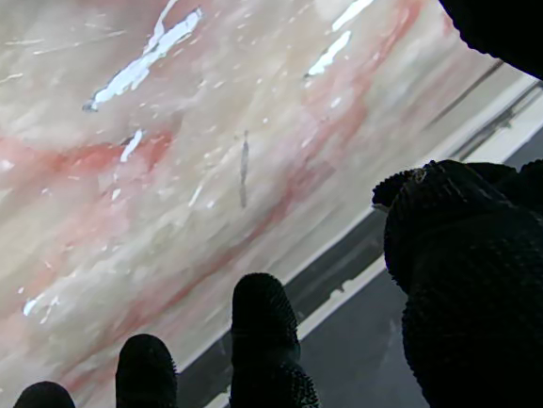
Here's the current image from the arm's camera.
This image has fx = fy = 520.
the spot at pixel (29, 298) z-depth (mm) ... 240
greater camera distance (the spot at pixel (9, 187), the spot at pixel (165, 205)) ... spot at pixel (165, 205)
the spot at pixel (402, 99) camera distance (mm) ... 522
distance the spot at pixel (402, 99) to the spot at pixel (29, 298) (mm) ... 397
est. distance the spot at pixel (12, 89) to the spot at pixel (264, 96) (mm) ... 162
